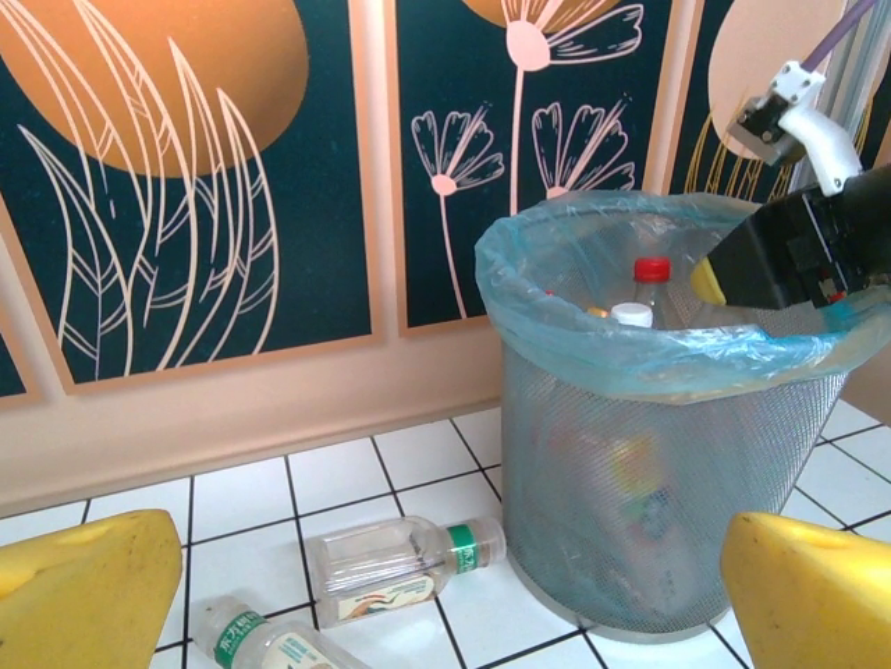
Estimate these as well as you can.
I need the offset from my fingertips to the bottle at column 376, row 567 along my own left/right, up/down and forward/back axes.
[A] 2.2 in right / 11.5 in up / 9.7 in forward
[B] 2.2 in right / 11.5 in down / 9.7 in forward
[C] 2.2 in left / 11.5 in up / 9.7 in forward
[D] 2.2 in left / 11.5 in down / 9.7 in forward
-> D
